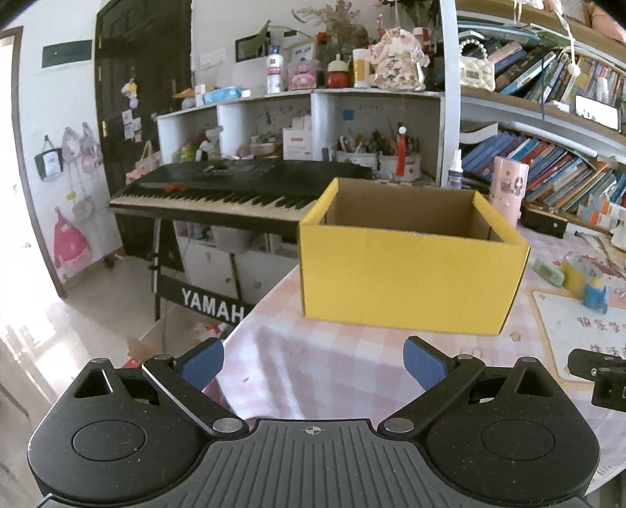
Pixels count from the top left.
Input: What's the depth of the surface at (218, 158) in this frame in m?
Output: 1.065
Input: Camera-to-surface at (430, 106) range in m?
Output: 0.834
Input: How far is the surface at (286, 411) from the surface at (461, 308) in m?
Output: 0.305
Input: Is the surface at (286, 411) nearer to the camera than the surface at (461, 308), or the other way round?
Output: surface at (461, 308)
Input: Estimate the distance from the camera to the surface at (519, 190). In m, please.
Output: 0.519
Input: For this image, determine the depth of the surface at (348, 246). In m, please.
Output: 0.276
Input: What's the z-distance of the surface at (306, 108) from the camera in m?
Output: 1.036
